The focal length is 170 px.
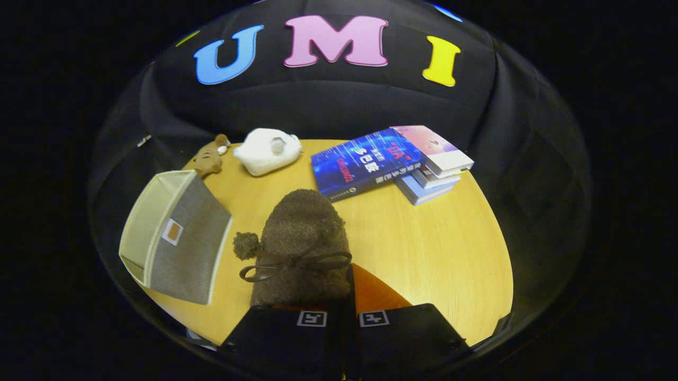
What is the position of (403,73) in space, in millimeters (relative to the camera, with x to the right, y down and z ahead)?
(221, -522, 452)

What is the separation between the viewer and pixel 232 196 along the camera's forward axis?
0.42 meters

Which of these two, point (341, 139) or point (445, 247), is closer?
point (445, 247)

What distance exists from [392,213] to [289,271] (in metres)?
0.32

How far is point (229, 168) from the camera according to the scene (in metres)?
0.51

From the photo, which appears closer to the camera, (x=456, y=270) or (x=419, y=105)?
(x=456, y=270)

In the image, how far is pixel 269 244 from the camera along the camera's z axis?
0.413ft

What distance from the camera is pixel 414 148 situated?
402 millimetres

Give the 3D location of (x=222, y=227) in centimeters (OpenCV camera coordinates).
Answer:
(-27.5, 7.8, 31.9)

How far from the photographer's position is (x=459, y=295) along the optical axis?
9.23 inches

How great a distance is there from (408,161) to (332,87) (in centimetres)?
42.7

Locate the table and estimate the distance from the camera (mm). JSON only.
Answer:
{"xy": [434, 248], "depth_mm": 319}

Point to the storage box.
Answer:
(174,237)

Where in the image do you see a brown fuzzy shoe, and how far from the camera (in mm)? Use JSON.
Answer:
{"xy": [302, 244], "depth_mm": 125}

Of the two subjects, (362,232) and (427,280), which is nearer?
(427,280)

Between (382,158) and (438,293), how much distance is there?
36.7 centimetres

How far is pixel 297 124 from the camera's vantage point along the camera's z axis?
0.63m

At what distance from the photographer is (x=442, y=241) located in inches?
12.97

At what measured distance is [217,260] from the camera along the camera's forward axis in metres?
0.28

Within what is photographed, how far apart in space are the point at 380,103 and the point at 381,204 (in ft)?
1.52
